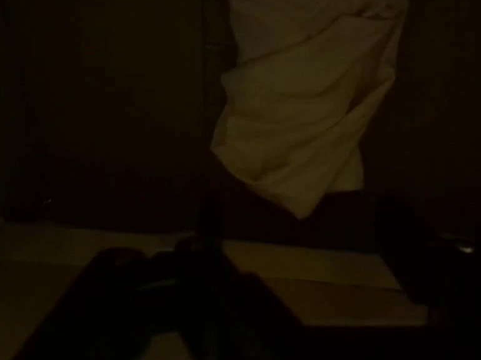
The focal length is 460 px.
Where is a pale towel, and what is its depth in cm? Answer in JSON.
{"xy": [309, 71], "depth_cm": 32.2}
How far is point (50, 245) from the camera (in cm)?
36.1
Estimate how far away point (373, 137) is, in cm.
38.7
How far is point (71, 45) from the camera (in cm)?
37.3
